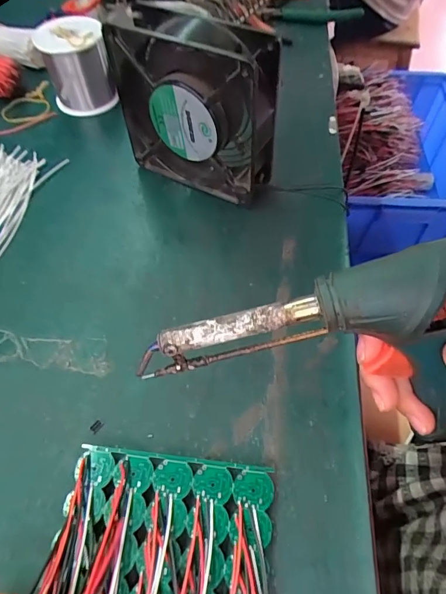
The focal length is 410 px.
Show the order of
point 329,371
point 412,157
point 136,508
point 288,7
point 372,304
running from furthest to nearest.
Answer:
1. point 412,157
2. point 288,7
3. point 329,371
4. point 136,508
5. point 372,304

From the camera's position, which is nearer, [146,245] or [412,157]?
[146,245]

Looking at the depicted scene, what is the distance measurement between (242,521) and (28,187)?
31.3 centimetres

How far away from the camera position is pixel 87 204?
0.352 m

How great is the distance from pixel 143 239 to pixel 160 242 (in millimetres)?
15

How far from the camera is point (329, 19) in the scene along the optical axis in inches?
20.54

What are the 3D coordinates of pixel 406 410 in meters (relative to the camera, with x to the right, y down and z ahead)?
(0.107, 0.066, 0.236)

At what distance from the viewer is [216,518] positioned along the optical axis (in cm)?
20.8

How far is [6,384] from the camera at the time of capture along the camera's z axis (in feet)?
0.845

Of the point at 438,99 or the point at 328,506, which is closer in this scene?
the point at 328,506

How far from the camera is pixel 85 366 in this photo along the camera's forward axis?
264mm

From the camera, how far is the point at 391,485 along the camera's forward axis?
0.322 meters

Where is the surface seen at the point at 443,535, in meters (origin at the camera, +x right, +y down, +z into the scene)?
(0.132, 0.143, 0.242)

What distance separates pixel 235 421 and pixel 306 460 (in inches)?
1.79

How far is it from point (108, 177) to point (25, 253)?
0.106 metres

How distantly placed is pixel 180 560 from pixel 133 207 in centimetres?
26.0

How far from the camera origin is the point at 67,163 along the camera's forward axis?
379 mm

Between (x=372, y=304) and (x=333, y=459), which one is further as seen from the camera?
(x=333, y=459)

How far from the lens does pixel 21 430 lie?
241mm

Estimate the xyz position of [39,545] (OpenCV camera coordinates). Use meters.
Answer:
(-0.094, 0.128, 0.208)

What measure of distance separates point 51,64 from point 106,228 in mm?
195

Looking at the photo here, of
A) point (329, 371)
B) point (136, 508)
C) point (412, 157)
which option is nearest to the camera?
point (136, 508)

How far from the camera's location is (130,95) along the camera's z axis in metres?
0.321
